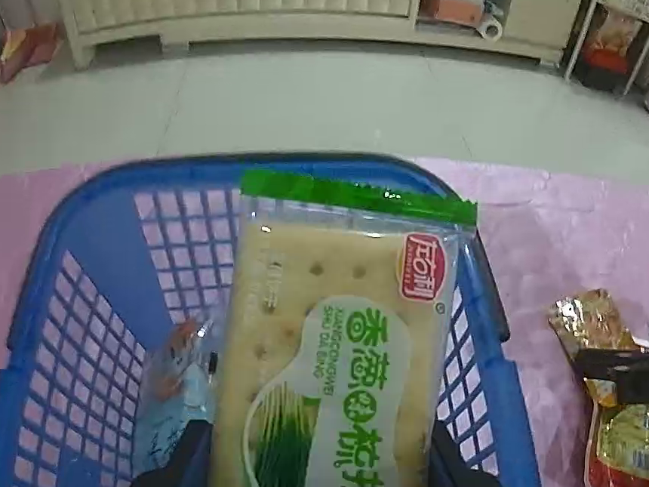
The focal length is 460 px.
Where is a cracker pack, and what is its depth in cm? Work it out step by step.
Pixel: (345, 273)
Opposite edges: (217, 401), (429, 433)
Apparent size = √((429 − 217)² + (433 − 401)²) = 214 px
Physical size ≈ 5.1 cm
Distance from the camera = focal length × physical size / apparent size = 460 × 5.1 / 214 = 11.0 cm
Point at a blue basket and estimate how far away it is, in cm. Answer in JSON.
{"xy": [136, 253], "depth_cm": 21.5}
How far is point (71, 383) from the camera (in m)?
0.180
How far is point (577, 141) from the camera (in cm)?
113.0
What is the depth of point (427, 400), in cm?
10.5
